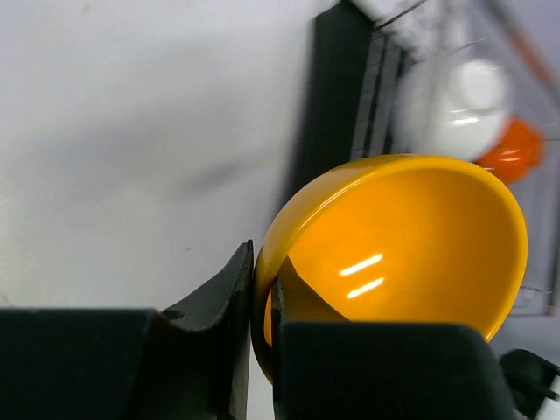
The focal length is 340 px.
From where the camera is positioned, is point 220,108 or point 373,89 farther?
point 373,89

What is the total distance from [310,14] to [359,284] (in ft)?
1.010

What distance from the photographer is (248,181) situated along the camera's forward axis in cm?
32.6

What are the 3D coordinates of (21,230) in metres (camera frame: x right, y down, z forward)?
(-0.168, 0.012, 0.221)

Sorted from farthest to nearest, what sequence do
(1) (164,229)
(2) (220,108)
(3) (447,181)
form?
(2) (220,108) > (1) (164,229) > (3) (447,181)

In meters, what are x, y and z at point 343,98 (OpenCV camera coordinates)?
(0.065, -0.115, 0.345)

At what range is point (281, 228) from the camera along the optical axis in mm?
113

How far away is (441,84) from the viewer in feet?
1.015

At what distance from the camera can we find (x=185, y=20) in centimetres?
27.9

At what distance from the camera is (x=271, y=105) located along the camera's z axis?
1.107ft

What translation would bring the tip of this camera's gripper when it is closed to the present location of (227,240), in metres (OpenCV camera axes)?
(-0.042, 0.008, 0.167)

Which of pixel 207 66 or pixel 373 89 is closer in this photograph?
pixel 207 66

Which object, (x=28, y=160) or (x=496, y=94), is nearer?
(x=28, y=160)

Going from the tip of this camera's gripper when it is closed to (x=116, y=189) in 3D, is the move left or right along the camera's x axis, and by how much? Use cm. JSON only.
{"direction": "left", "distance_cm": 11.5}

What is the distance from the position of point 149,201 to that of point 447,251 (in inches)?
8.45

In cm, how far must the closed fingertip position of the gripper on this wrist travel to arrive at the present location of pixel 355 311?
6.0

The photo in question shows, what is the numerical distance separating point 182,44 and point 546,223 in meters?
0.724

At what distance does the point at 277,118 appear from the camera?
0.343m

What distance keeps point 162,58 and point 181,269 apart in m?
0.173

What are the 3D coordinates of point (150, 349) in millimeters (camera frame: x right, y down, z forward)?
(-12, 13, 33)

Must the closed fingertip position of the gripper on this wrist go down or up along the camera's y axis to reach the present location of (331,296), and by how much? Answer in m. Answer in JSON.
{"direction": "down", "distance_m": 0.024}

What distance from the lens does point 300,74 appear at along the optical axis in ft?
1.171

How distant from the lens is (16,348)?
0.032m

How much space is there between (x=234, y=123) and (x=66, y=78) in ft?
0.434

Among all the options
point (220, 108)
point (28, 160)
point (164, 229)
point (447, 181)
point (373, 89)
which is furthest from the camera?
point (373, 89)

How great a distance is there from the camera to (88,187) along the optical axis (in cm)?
24.4

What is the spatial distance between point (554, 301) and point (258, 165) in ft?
2.513
